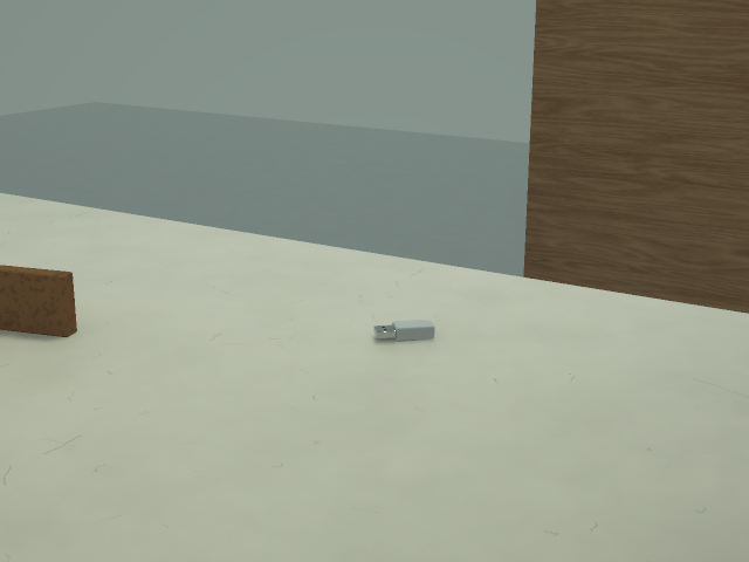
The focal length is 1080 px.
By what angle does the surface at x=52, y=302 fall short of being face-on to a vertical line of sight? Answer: 90 degrees
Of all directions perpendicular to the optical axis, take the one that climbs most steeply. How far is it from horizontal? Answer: 73 degrees
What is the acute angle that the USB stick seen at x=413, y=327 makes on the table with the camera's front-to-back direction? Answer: 80 degrees
